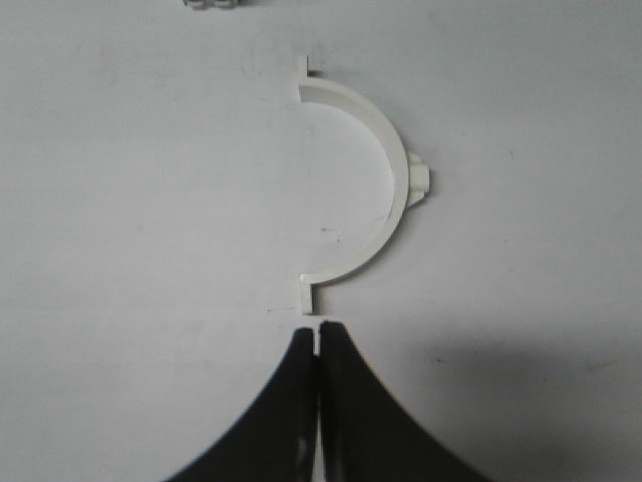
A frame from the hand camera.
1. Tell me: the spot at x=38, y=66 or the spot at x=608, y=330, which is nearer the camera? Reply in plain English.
Closer: the spot at x=608, y=330
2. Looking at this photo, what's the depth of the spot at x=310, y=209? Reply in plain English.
Looks like 290 millimeters.
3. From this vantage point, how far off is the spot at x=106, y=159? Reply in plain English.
301 millimeters from the camera.
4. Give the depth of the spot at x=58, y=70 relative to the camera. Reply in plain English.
Around 315 millimeters.
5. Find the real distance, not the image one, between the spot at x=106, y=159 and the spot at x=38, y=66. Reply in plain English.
Roughly 80 millimeters in a straight line.
